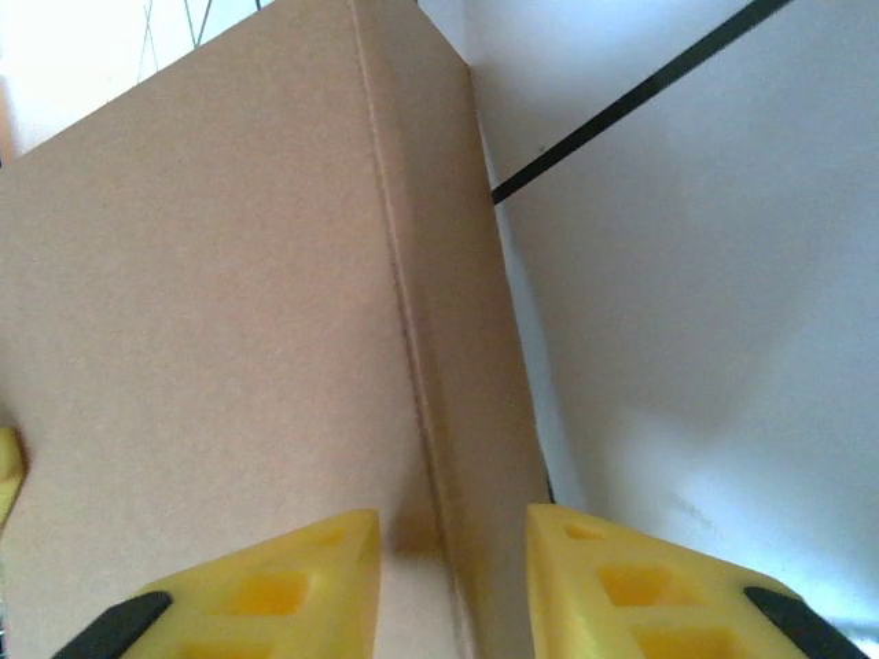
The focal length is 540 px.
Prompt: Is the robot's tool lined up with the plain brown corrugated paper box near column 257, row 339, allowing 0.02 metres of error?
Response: No

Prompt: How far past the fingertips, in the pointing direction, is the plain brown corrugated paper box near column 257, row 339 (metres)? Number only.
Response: 0.030

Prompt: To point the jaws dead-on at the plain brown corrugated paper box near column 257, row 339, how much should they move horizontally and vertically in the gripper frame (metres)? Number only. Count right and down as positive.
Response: -0.039, -0.023

